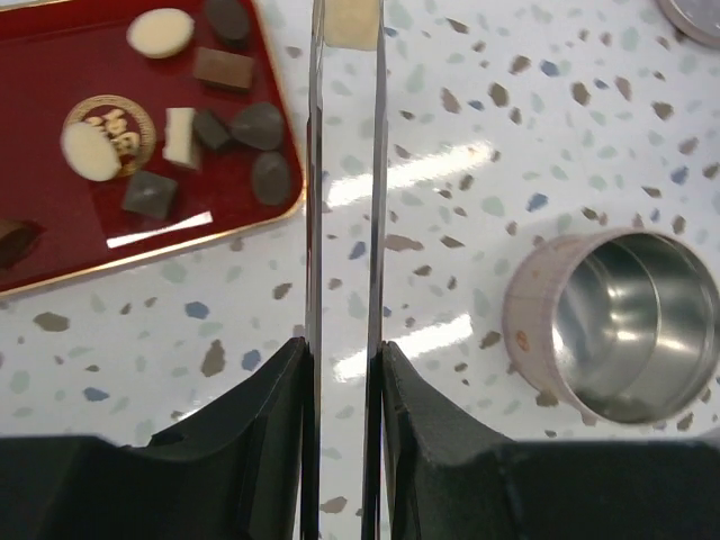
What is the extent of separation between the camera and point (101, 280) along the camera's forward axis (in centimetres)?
29.3

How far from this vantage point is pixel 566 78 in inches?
13.72

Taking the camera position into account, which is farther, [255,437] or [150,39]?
[150,39]

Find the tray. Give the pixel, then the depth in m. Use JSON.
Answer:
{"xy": [68, 236], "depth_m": 0.287}

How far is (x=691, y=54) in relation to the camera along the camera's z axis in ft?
1.207

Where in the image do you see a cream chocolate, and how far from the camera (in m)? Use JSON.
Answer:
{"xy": [351, 23], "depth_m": 0.142}

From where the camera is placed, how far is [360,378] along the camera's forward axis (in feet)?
1.059

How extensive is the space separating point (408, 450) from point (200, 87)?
0.306 metres

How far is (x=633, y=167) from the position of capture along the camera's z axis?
1.181 ft

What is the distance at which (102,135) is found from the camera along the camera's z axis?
0.274 metres

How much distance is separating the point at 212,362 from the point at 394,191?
0.179 m

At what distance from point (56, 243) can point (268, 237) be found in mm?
137

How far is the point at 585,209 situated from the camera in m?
0.353

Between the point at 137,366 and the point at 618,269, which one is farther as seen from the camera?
the point at 618,269

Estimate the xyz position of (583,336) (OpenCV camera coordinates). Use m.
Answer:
(0.173, 0.051, 0.349)

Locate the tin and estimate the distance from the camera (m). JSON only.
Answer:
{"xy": [529, 293], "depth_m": 0.308}

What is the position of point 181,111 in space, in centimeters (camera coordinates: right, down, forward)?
(-11.9, -10.3, 27.8)

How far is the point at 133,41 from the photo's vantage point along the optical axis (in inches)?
10.86

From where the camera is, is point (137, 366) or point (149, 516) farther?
point (137, 366)

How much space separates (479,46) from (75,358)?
368 millimetres
